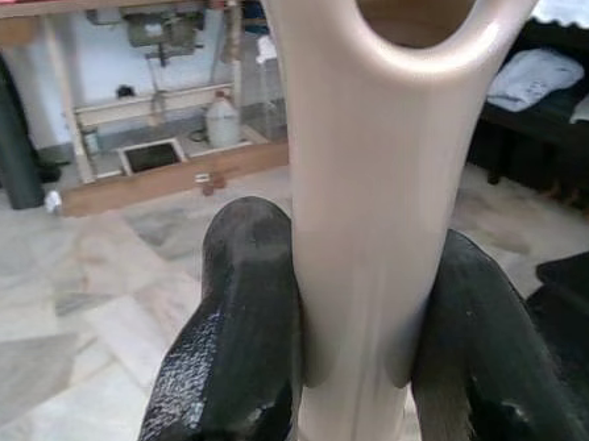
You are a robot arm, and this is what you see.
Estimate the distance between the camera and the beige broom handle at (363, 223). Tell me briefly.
Roughly 65 millimetres.
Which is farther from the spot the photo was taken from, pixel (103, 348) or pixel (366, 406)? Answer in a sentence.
It's pixel (103, 348).
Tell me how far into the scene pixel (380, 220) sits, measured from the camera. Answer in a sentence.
That's 64 millimetres.
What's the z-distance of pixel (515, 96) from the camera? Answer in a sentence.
I'd estimate 1287 millimetres.
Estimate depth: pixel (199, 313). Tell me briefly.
72 millimetres or so.
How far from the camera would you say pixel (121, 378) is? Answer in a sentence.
That's 1162 millimetres.
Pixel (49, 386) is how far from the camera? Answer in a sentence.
I'd say 1159 millimetres.
